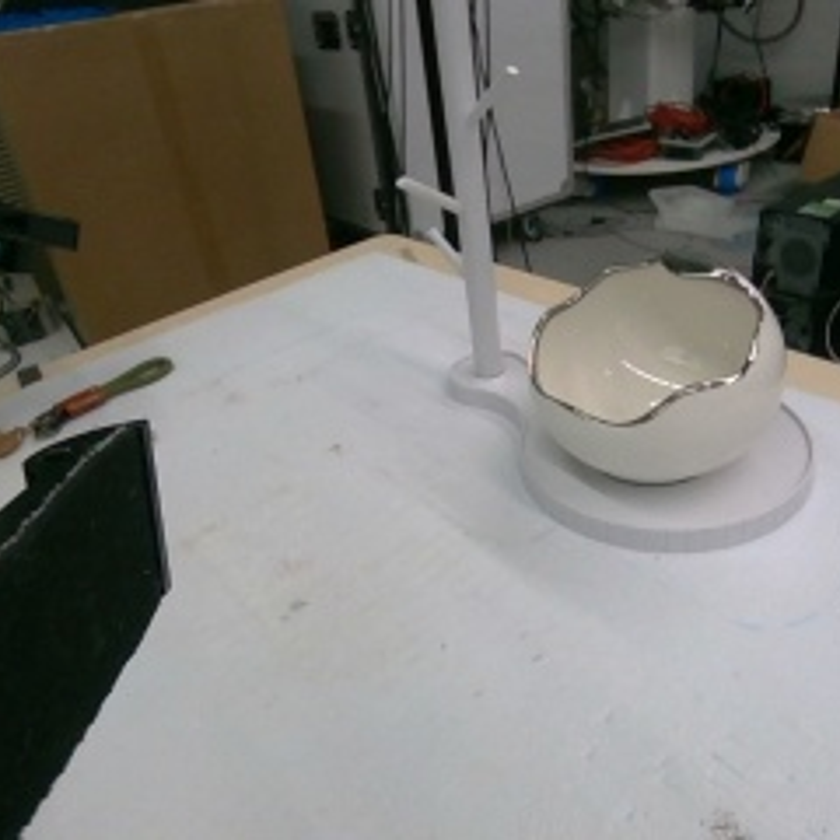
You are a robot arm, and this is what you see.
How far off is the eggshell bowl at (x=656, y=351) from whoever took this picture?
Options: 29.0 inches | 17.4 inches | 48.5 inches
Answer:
17.4 inches
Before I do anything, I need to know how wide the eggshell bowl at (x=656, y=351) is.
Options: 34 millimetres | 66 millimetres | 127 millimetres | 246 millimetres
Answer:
127 millimetres
